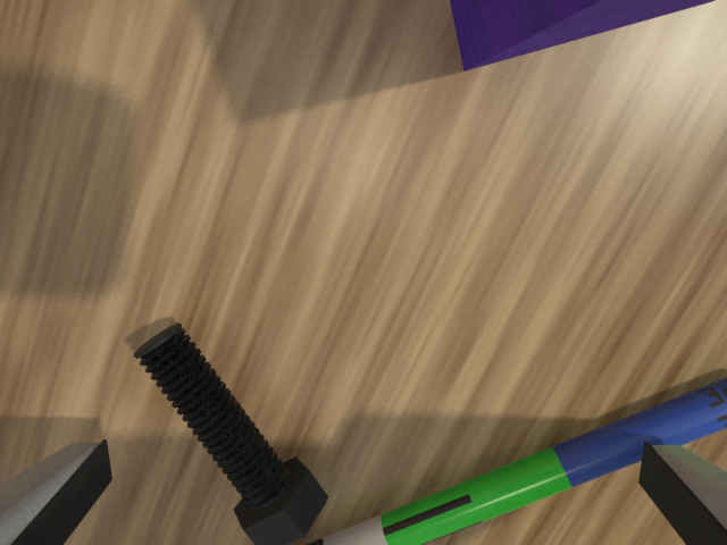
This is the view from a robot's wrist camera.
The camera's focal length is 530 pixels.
Where along the depth axis is the spot at pixel (457, 409), counting from the camera? (in meters) Return JSON.

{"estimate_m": 0.107}

For this image, is the pen located at (544, 472) less than 0.052 m away from the camera? Return JSON.

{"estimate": false}

Report the depth value at the bolt located at (234, 443). (in meters) Return JSON.

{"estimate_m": 0.097}

I need to know which is nearer the camera, the spot at pixel (392, 489) or the spot at pixel (237, 19). Return JSON.

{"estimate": "spot at pixel (237, 19)"}

Estimate the distance that separates the bolt located at (234, 443) and the pen located at (544, 472). (in meters) Return JSON.

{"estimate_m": 0.059}

What's the distance to the spot at pixel (80, 312) from the camera position? (in meters) Return JSON.

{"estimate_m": 0.103}

Is the camera more than 0.06 m away from the spot at pixel (426, 444)? Return JSON.

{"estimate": true}

